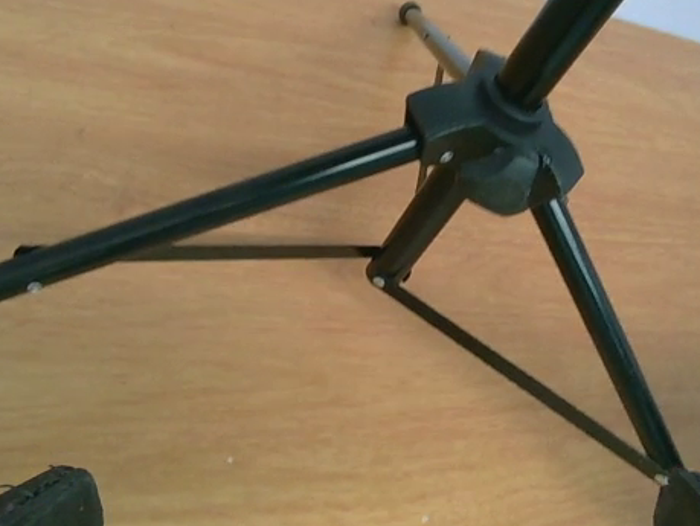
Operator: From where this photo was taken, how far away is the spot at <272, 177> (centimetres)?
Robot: 22.1 centimetres.
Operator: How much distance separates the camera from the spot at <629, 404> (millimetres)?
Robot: Looks like 250 millimetres.
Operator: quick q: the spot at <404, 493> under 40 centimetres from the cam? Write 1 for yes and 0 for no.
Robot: 1
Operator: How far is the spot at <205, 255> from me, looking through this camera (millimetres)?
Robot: The camera is 326 millimetres from the spot at <205, 255>.
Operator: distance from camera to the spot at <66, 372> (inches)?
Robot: Roughly 10.6 inches.
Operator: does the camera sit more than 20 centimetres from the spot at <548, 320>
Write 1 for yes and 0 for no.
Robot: 1
